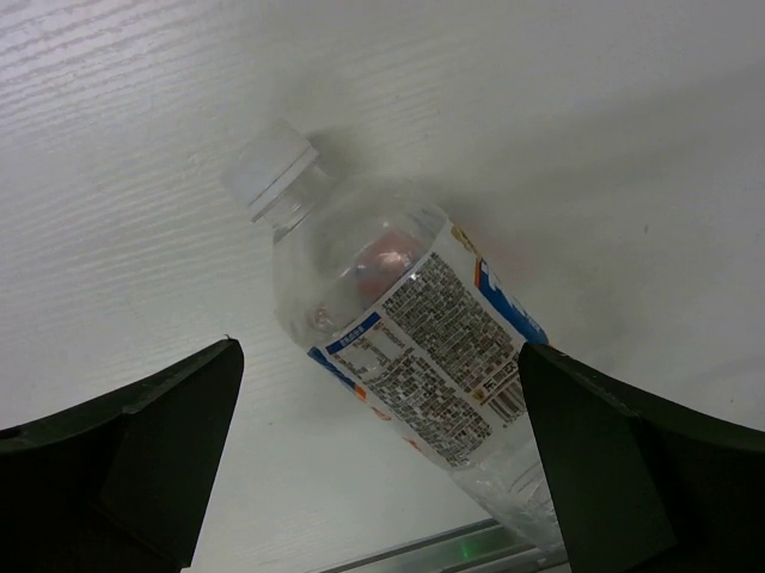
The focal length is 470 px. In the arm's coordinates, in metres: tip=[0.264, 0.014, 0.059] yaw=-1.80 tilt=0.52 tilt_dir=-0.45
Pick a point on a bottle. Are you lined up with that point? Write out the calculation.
Bottle: at (389, 297)
Going straight down, the gripper lands at: (378, 350)
Error right in the image ~ 0.003 m
Error up in the image ~ 0.019 m
Image right, in the arm's axes = (cos(yaw), sin(yaw)) = (cos(-1.80), sin(-1.80)) = (-0.227, -0.974)
Image up, in the arm's axes = (-sin(yaw), cos(yaw)) = (0.974, -0.227)
Move = error right * image right + error up * image up = 0.003 * (-0.227, -0.974) + 0.019 * (0.974, -0.227) = (0.018, -0.007) m
Goal = tip + move = (0.264, 0.014) + (0.018, -0.007) = (0.282, 0.007) m
Length of the move = sqrt(0.018**2 + (-0.007)**2) = 0.019 m
Lined up (within 0.02 m)? 0.019 < 0.02, so yes
